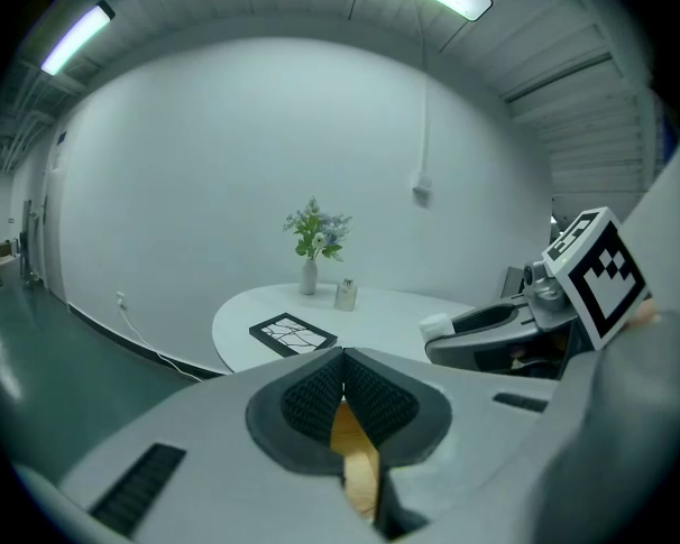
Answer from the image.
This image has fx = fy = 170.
Could you check if point (446, 178) is closer to the camera than 1500 mm? True or false?
true
Could you check if point (393, 247) is closer to the camera than 400 mm? True or false?
false
Could you check if point (367, 199) is closer to the camera than 460 mm? True or false?
false
Could you check if point (254, 258) is closer to the camera than 1000 mm? True or false?
true
Could you check if point (452, 286) is closer to the camera than 730 mm? True or false?
false
Could you check if point (401, 168) is closer to the camera than 400 mm? True or false?
false
Say the depth of point (383, 326). I need it in millimeters. Reply in plain English.
The camera depth at point (383, 326) is 464 mm.
